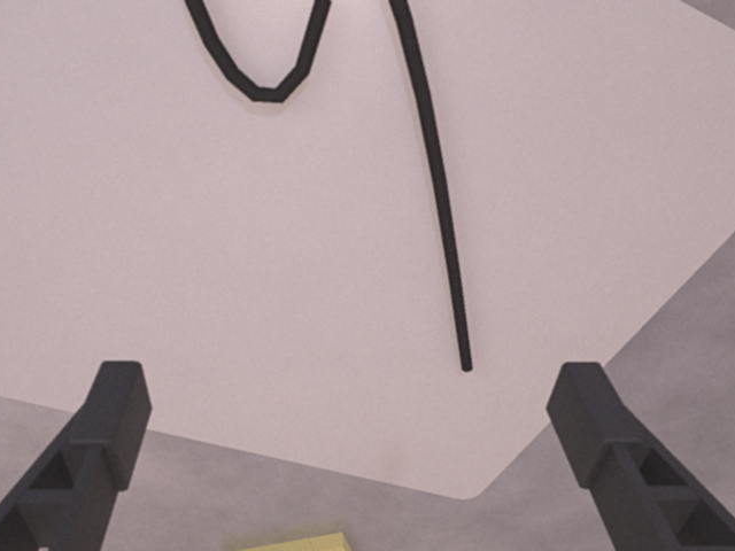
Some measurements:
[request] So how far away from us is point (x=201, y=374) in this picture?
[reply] 25.8 centimetres, roughly.
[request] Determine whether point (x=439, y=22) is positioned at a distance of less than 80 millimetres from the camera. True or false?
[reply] false
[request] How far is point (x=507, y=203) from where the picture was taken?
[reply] 21.8 centimetres.
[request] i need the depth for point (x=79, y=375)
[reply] Looks like 25.3 centimetres.
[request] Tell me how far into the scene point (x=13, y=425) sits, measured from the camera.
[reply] 27.1 centimetres or so.
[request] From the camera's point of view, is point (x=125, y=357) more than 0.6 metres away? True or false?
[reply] false
